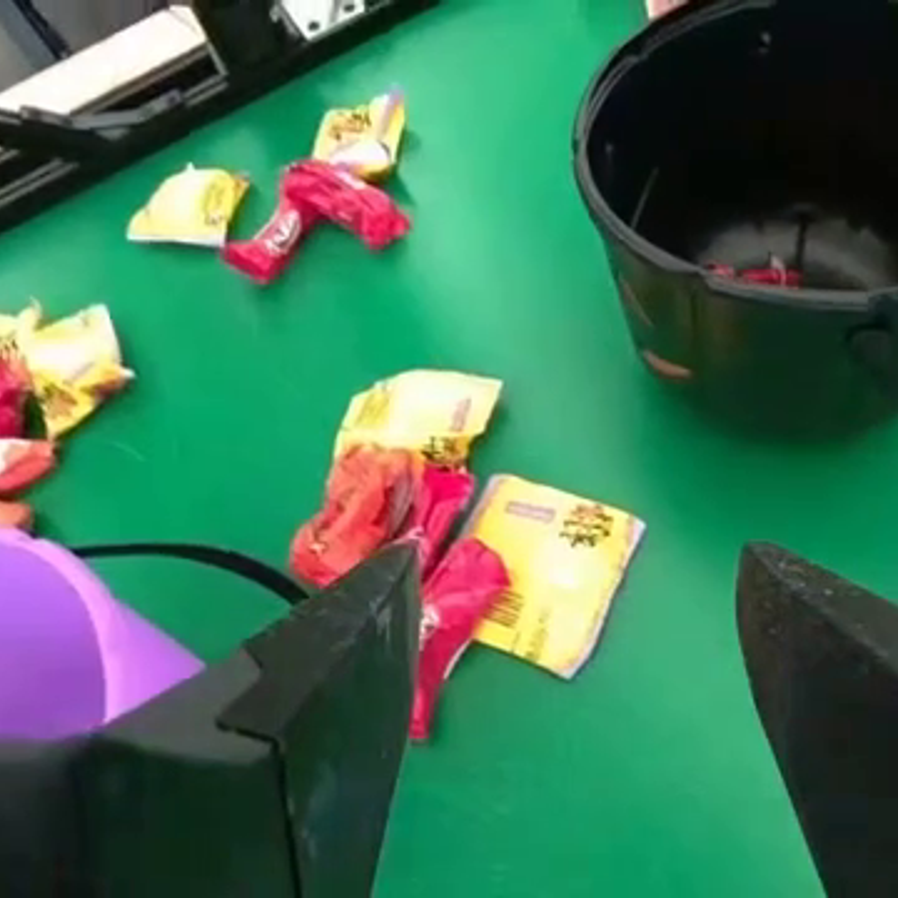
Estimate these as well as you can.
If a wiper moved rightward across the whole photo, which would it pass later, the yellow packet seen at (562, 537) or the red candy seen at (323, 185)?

the yellow packet

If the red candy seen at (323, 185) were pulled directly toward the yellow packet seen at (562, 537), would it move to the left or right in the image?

right

